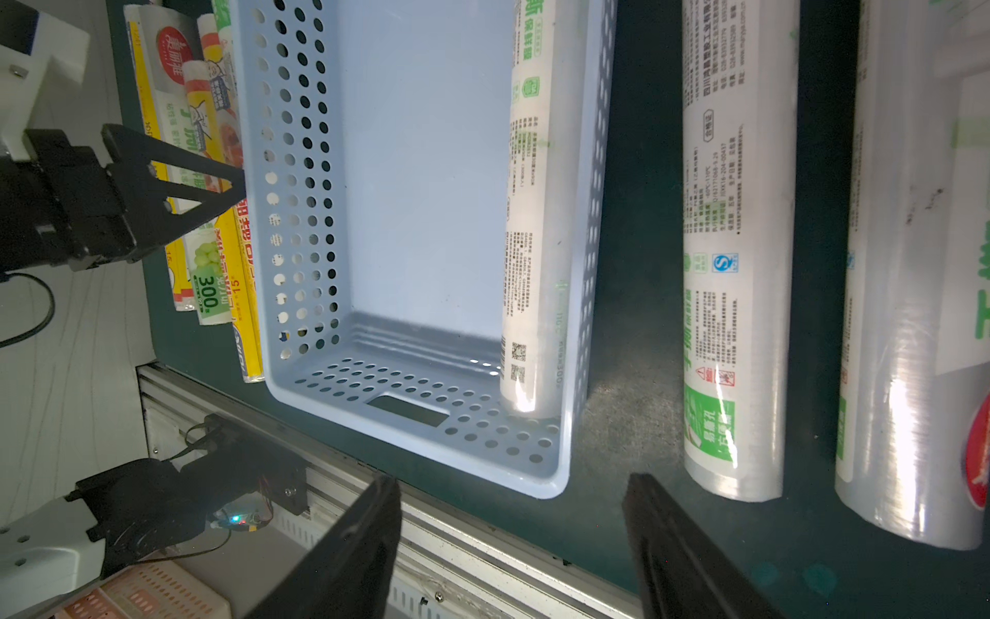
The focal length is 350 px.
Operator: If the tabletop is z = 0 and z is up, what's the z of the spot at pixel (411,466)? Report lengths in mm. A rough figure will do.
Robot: 0 millimetres.
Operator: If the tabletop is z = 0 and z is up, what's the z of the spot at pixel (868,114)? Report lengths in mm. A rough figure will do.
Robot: 33 millimetres.
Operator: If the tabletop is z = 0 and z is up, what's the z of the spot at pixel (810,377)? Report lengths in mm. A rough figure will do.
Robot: 0 millimetres.
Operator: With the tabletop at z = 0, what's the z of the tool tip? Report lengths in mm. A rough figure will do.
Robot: 169 millimetres.
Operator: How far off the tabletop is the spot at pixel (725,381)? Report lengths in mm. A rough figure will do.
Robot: 48 millimetres.
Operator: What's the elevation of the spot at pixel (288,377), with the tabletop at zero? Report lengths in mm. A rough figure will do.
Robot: 77 millimetres.
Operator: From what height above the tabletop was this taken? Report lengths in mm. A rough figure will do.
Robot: 248 millimetres.
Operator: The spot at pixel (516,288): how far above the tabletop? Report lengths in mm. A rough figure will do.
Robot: 48 millimetres.
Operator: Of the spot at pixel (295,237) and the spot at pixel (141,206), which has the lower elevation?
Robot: The spot at pixel (295,237).
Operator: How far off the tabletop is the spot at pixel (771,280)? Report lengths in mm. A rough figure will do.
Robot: 43 millimetres.
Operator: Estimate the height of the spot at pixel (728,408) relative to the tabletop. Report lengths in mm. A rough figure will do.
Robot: 48 millimetres.
